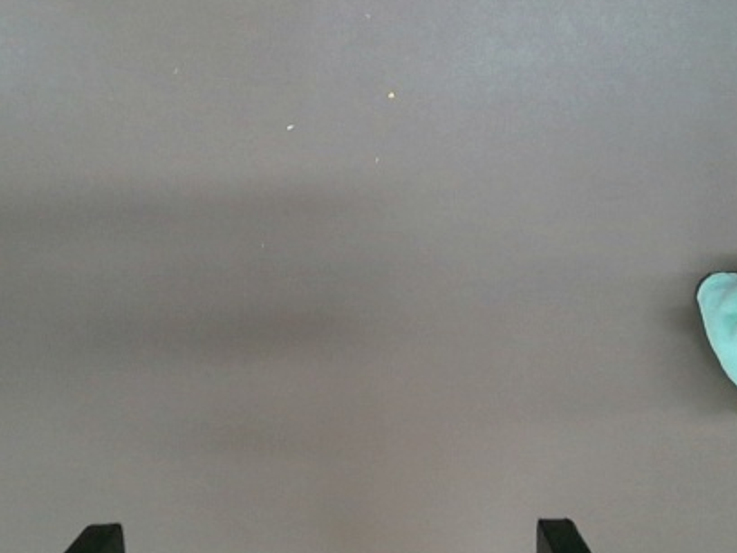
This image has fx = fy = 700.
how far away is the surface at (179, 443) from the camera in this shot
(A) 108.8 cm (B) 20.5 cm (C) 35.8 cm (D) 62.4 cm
(D) 62.4 cm
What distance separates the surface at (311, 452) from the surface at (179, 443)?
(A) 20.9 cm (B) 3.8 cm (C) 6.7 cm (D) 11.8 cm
(D) 11.8 cm
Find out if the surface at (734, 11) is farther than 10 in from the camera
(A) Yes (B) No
(A) Yes
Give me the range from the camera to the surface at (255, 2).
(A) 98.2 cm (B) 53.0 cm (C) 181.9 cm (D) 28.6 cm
(B) 53.0 cm
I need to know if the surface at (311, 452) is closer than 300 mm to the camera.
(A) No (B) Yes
(A) No
